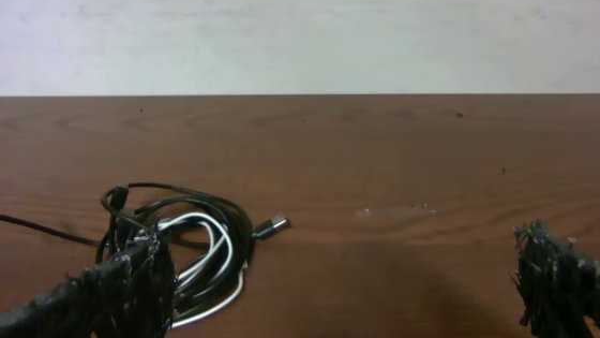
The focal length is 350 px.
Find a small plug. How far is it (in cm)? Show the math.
Location: (272, 225)
Edge pixels: (252, 237), (286, 219)
Apparent size = √((286 − 252)² + (237 − 219)²) = 38 px
Physical size ≈ 3.5 cm
Depth = focal length × physical size ÷ apparent size = 350 × 3.5 ÷ 38 = 32.2 cm
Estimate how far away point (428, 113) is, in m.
0.545
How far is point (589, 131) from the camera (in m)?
0.486
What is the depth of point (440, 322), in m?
0.254
